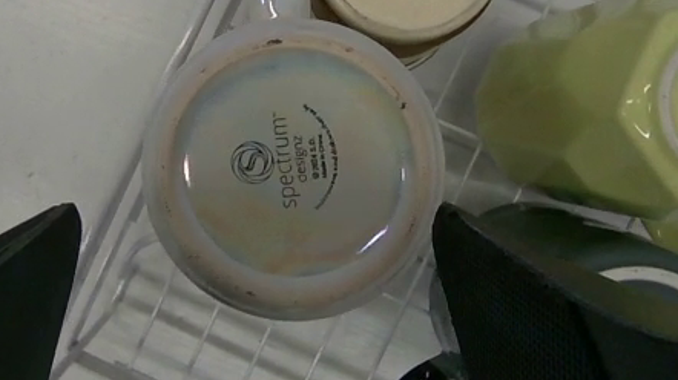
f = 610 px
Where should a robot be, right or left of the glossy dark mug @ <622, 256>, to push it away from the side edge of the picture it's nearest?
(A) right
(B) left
(A) right
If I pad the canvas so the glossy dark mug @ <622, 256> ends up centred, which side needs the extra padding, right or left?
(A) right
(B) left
(A) right
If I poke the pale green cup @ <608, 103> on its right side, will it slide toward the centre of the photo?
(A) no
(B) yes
(B) yes
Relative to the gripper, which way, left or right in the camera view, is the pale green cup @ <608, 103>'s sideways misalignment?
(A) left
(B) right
(B) right
